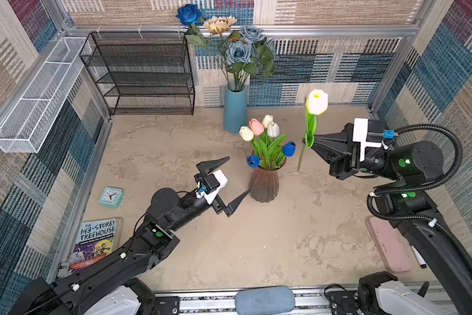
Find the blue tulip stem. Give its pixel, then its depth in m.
(254, 161), 0.715 m
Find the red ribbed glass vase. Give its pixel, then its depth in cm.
(264, 184), 98.6 cm
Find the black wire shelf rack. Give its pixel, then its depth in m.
(137, 72), 1.130 m
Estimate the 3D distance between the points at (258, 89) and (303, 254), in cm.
68.2
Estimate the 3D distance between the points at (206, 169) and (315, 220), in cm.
45.5
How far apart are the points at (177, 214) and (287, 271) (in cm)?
42.5
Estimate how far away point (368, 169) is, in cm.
54.5
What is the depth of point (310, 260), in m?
0.84
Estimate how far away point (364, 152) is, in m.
0.52
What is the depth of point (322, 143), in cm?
53.9
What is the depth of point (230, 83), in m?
1.03
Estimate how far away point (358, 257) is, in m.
0.84
